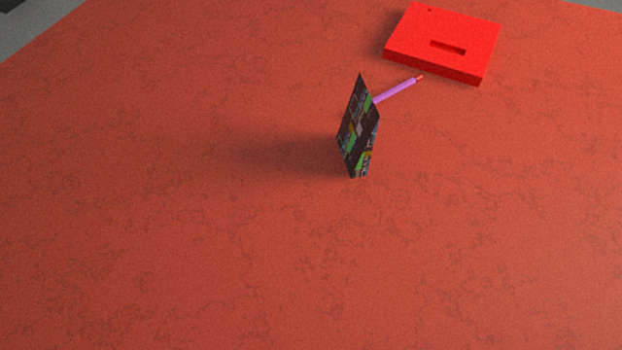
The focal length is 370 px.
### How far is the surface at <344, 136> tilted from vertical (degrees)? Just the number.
11

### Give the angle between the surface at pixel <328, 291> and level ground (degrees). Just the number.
0

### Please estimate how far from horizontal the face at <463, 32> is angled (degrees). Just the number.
0

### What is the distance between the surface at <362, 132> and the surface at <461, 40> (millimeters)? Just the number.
255

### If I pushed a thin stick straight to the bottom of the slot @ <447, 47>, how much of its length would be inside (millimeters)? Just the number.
7

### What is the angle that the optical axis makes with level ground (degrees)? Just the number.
56

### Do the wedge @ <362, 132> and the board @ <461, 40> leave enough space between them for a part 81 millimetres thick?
Yes.

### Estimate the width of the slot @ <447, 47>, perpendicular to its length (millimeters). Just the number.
15

